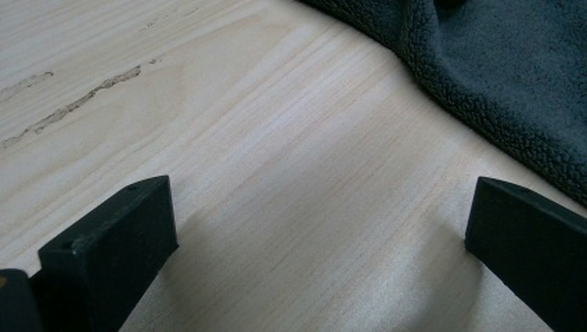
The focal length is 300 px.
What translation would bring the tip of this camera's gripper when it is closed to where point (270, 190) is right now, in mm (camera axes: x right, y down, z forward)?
(-18, 1, -7)

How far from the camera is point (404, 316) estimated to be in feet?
0.29

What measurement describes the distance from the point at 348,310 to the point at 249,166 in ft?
0.19

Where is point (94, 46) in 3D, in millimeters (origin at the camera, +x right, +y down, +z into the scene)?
(-92, -55, 138)

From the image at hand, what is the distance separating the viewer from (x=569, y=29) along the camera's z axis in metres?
0.13

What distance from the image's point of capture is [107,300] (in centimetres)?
5.8

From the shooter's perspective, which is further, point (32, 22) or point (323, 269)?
point (32, 22)

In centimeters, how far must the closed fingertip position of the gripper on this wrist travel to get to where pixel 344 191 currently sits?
1.1

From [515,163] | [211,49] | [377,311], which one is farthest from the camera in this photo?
[211,49]

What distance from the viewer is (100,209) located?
6.6cm

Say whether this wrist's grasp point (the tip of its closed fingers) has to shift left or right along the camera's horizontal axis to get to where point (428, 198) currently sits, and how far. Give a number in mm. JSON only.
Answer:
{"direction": "right", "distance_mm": 38}

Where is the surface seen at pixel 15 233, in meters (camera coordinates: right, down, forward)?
(-0.093, 0.022, 0.100)

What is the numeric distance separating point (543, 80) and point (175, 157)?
0.15 m

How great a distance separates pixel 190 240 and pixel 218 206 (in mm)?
14

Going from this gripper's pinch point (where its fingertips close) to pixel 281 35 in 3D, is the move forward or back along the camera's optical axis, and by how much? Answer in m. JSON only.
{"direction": "forward", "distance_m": 0.027}

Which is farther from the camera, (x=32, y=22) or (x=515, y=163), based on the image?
(x=32, y=22)

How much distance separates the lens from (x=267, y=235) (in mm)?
99

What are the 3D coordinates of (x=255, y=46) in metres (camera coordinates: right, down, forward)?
(-0.017, -0.055, 0.137)

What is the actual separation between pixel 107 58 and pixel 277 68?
0.08m

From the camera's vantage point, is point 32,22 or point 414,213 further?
point 32,22

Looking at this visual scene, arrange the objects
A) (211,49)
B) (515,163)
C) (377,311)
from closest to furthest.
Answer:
(377,311), (515,163), (211,49)

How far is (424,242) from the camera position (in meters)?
0.10

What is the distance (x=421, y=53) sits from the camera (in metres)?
0.12

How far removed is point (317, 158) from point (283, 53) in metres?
0.06

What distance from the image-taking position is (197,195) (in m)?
0.10

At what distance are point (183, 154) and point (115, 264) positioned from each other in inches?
2.28

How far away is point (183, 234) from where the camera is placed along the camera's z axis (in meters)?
0.10
